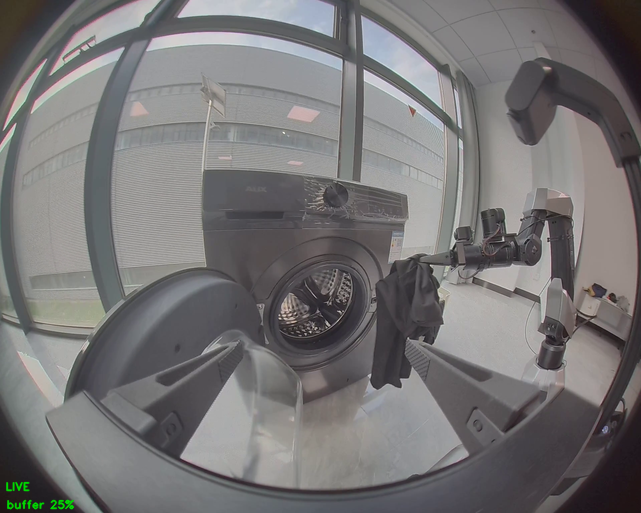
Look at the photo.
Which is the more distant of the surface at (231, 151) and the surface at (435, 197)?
The surface at (435, 197) is the more distant one.
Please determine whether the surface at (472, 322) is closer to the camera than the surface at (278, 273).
No.
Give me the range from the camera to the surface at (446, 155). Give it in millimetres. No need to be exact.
About 1568 mm.
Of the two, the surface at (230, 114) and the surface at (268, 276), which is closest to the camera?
The surface at (268, 276) is closer to the camera.
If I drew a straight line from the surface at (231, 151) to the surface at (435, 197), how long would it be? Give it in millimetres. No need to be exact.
The distance is about 1975 mm.
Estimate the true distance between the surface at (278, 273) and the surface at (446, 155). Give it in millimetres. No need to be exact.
Around 2311 mm.
